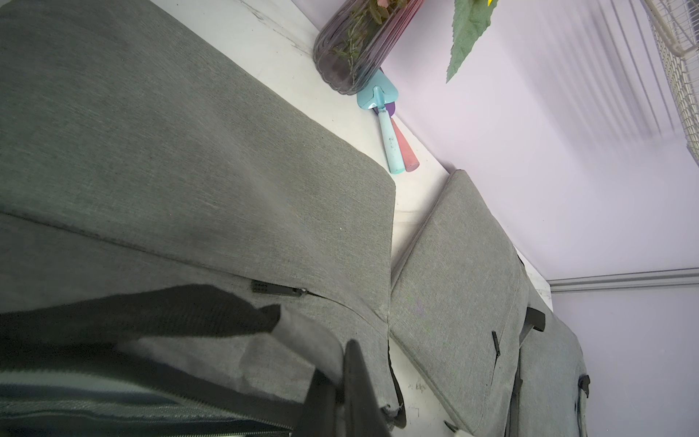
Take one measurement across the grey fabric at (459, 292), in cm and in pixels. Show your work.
Physical span: about 37.4 cm
Edges: (438, 398), (479, 195)
Span in the image = sqrt((479 - 438)^2 + (398 - 195)^2) = 207 px
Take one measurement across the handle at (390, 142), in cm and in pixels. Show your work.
Physical span: about 11.2 cm
Edges: (381, 108), (398, 173)
Span in the image = sqrt((398 - 381)^2 + (173 - 108)^2) = 67 px
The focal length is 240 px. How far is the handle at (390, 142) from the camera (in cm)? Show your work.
Distance from the camera = focal length * physical span / span in the image = 240 * 11.2 / 67 = 40.1 cm
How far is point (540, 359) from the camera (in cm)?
48.2
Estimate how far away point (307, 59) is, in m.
0.393
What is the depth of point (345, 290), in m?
0.265
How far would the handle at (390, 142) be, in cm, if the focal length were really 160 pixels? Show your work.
Distance from the camera = focal length * physical span / span in the image = 160 * 11.2 / 67 = 26.7 cm
